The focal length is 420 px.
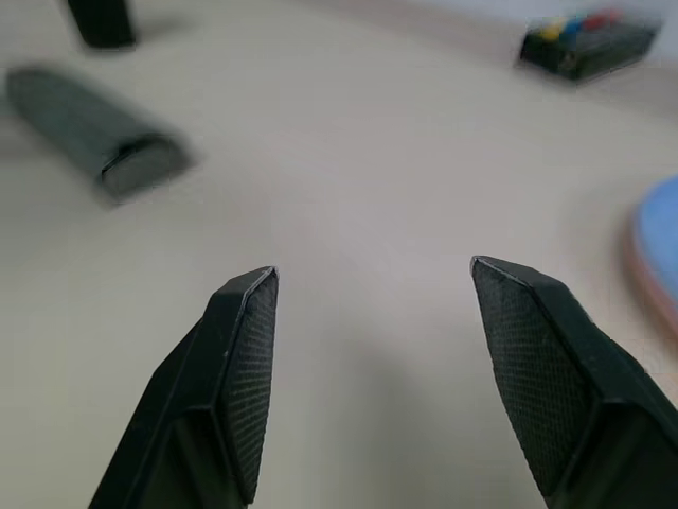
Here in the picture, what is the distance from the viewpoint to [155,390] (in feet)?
0.204

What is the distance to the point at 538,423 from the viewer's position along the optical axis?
69 millimetres

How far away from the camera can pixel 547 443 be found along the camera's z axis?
6.7cm

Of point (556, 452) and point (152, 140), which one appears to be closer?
point (556, 452)

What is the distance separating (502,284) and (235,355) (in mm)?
54

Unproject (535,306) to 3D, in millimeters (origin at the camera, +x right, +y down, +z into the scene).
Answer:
(35, 9, 70)

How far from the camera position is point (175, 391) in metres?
0.061

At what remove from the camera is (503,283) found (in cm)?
8.4

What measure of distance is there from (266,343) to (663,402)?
65 millimetres

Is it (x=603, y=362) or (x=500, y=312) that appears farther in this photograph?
(x=500, y=312)

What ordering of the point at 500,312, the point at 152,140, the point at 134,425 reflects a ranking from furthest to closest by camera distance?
the point at 152,140
the point at 500,312
the point at 134,425

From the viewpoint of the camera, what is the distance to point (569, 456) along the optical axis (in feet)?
0.202

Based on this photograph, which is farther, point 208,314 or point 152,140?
point 152,140

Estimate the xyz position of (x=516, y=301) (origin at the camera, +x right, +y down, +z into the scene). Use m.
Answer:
(0.035, 0.009, 0.078)

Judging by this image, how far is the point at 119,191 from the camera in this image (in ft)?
0.876

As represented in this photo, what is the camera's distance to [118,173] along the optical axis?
0.849ft

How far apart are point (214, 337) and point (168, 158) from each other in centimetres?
24.2

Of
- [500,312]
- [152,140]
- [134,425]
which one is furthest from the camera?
[152,140]

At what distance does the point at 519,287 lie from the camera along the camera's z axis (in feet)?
0.250

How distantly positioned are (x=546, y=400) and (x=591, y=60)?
486 millimetres

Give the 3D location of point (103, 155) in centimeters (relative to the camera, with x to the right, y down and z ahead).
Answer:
(-14.2, -6.3, 26.0)

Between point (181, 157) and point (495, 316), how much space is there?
25.2 centimetres

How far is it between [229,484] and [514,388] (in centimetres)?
5.4
